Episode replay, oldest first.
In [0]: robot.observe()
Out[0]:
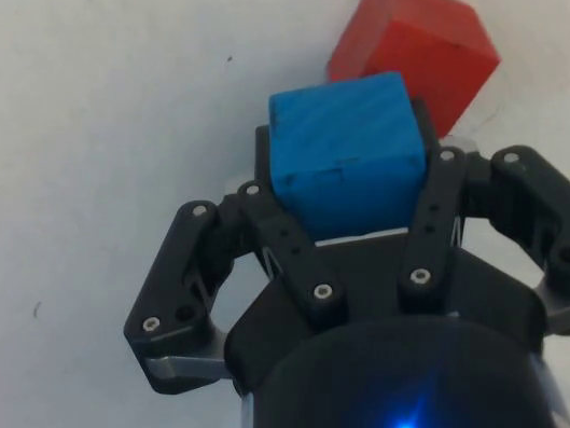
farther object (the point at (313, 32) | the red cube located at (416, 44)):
the point at (313, 32)
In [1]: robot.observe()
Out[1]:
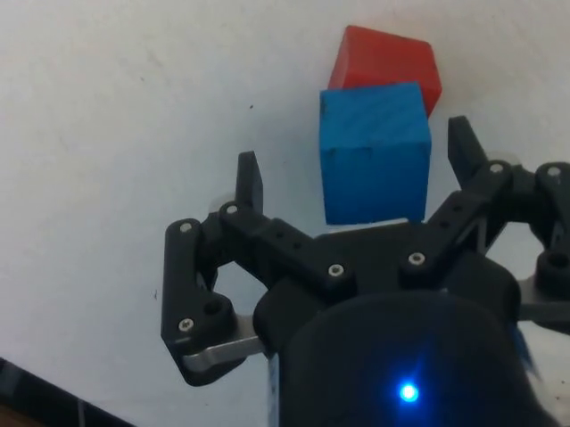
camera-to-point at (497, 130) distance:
34.5 cm
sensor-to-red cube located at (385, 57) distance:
28.3 cm
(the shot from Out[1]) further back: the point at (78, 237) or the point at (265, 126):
the point at (78, 237)
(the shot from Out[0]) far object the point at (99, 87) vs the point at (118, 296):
the point at (118, 296)
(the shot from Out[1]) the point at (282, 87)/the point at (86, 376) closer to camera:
the point at (282, 87)
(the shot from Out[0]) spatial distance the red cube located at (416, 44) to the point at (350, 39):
4.4 cm
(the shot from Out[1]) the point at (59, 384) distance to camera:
62.0 cm
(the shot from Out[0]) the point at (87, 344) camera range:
45.4 cm
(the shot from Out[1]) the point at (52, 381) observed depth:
61.8 cm
